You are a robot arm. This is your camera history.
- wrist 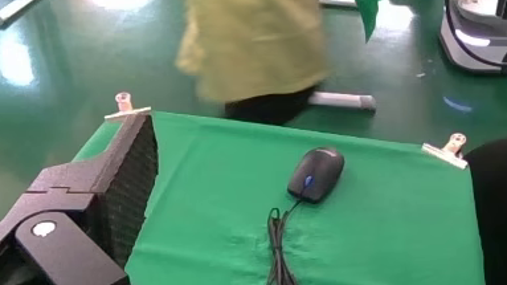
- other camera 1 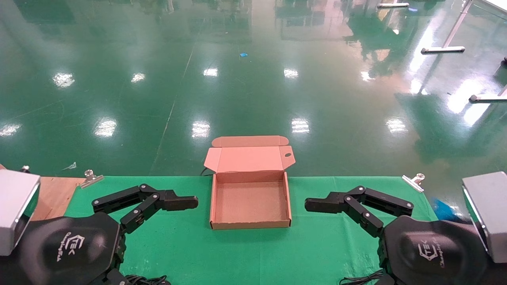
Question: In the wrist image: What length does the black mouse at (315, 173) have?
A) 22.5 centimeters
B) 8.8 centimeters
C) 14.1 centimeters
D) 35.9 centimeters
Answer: B

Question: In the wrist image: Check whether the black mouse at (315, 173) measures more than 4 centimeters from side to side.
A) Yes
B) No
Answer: A

